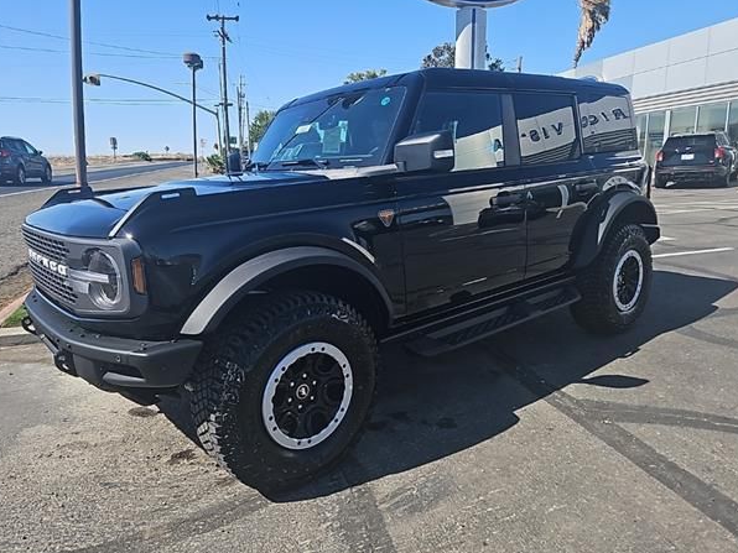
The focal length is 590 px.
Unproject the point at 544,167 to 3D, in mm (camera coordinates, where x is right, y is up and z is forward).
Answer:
(1245, 774, 4235)

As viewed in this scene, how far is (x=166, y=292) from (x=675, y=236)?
31.4 feet

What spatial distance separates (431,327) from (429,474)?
3.21ft

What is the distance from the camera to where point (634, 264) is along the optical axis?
504 centimetres

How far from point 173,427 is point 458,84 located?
2.75 metres

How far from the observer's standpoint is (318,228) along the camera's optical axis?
2904mm

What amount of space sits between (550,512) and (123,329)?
2.03 m

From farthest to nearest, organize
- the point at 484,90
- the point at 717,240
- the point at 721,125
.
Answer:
the point at 721,125, the point at 717,240, the point at 484,90

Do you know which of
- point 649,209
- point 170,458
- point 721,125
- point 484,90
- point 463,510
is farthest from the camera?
point 721,125

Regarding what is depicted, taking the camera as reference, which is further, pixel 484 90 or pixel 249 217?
pixel 484 90

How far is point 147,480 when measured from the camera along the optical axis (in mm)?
2958

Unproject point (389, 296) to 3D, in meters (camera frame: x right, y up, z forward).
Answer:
(0.11, -0.11, 3.22)

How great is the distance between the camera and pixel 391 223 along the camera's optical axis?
3.20 metres

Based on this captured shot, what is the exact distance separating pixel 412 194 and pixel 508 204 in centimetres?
88

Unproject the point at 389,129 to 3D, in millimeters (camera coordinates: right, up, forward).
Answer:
(118, 859, 3458)

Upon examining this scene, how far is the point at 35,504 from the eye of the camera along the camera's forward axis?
276 centimetres

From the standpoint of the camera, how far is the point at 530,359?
451cm

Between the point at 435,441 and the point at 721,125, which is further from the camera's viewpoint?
the point at 721,125

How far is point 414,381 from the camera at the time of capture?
4.16m

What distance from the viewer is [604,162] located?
15.9 ft

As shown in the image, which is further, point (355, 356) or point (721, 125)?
point (721, 125)

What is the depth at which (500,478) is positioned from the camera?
2869 millimetres

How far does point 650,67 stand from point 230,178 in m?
31.1
